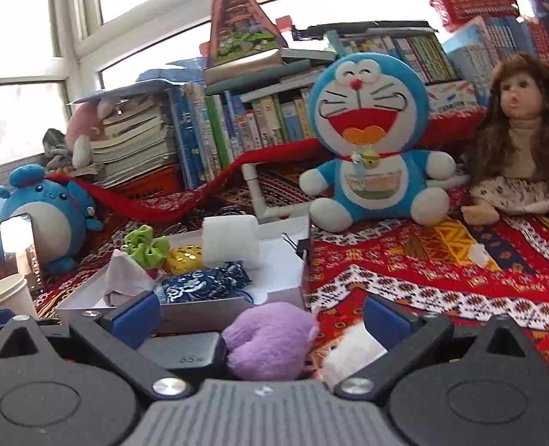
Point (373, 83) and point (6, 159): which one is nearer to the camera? Point (373, 83)
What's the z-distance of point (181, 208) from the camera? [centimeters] Approx. 59.7 cm
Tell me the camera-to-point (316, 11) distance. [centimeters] Approx. 67.1 cm
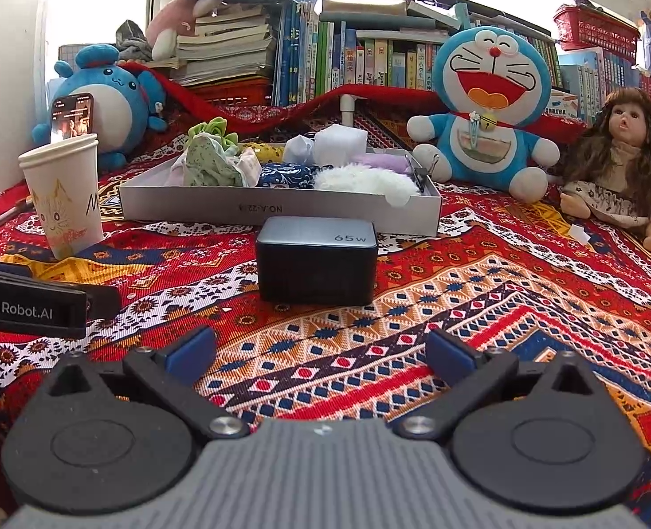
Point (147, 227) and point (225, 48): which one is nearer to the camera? Point (147, 227)
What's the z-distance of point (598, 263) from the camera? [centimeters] Approx. 23.3 cm
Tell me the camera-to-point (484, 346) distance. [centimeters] Approx. 15.3 cm
